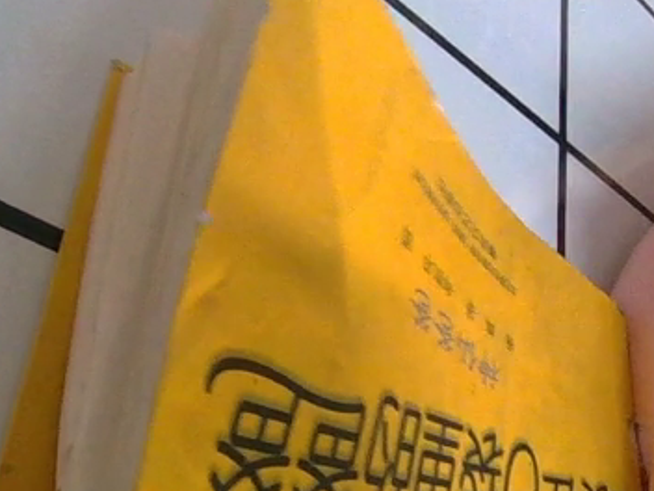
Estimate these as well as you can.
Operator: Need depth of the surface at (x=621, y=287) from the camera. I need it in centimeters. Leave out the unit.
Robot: 21.6
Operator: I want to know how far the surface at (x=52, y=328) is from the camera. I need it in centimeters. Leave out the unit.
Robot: 10.6
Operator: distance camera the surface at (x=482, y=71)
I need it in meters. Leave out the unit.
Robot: 0.209
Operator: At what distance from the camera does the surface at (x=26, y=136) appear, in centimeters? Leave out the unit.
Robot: 11.4
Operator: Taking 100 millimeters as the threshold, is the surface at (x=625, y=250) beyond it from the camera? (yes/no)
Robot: yes
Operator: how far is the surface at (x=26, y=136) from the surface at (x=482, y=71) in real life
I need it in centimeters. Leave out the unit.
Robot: 13.4
